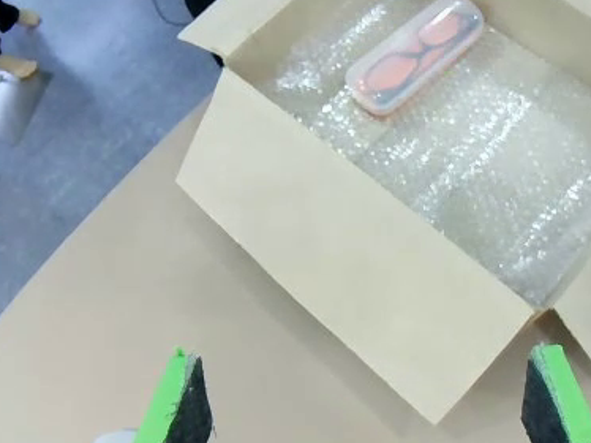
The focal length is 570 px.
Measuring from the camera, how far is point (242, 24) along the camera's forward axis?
54.0 centimetres

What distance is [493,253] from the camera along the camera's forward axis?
1.601 feet

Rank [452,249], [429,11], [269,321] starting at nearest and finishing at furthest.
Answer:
[452,249] → [269,321] → [429,11]

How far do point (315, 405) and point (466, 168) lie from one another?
26.0 centimetres

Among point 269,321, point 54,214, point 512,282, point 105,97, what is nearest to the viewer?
point 512,282

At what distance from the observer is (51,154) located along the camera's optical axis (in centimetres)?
180.9

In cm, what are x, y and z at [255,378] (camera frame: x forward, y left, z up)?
(50.9, 3.8, -14.3)

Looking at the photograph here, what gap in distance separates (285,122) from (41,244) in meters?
1.46

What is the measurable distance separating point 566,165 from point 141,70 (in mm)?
1626

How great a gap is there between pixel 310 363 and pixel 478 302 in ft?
0.56

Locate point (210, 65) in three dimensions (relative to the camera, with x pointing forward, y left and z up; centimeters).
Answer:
(178.9, 27.7, 49.8)

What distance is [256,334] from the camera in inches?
20.57

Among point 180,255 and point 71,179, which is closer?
point 180,255

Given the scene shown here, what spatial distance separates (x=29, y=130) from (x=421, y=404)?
1836 mm

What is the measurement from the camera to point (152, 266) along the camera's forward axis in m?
0.57

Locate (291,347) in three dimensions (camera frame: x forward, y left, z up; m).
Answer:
(0.512, 0.004, -0.114)

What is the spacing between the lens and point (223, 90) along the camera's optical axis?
0.52m

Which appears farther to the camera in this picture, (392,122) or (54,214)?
(54,214)

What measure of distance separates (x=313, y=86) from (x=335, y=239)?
0.20 m

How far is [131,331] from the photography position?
0.55 metres

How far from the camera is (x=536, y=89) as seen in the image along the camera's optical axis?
53.4 cm

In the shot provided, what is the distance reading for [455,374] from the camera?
41.6 centimetres

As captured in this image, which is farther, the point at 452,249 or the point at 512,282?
the point at 512,282
